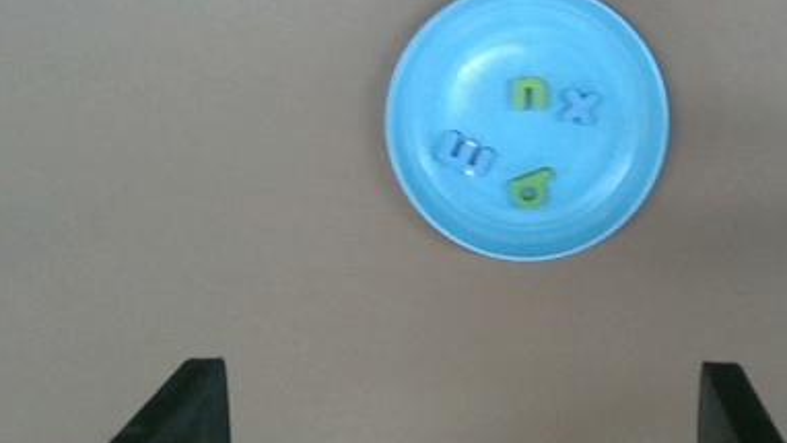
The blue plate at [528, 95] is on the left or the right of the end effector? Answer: right
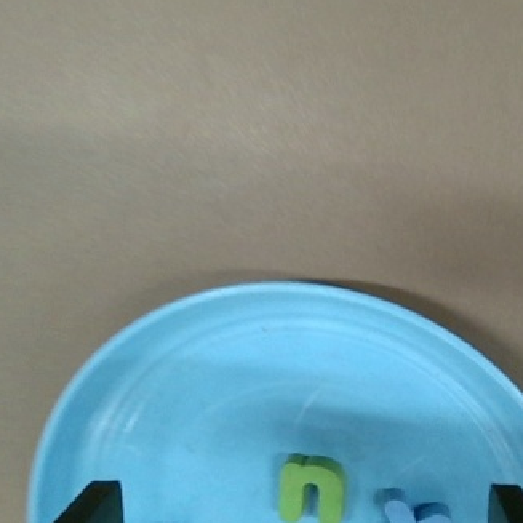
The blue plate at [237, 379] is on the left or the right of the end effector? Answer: left
